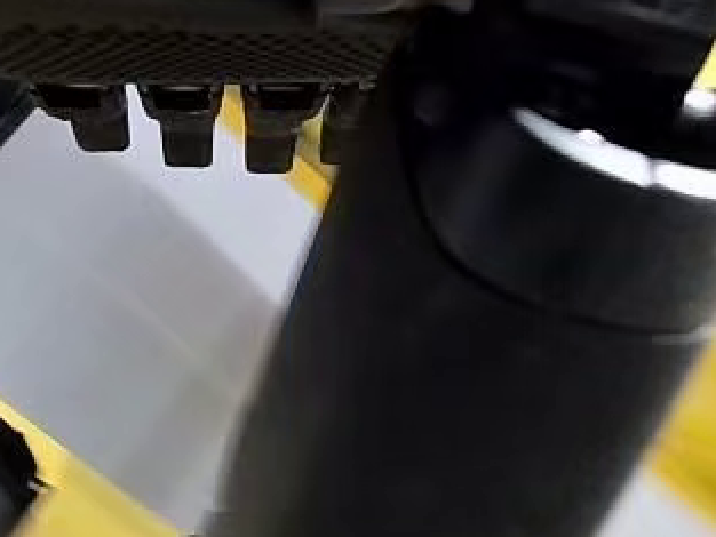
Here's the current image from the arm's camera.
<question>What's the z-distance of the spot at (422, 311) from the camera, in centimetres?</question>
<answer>7.0 centimetres or so.</answer>
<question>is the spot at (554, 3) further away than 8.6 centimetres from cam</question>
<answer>No.</answer>
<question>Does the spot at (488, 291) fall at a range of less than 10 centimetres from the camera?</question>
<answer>Yes.</answer>
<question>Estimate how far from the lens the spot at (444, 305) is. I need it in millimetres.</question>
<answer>Close to 70 millimetres.</answer>
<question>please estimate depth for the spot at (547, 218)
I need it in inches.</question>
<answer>Close to 2.6 inches.</answer>
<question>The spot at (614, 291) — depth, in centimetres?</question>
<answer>6.6 centimetres or so.</answer>
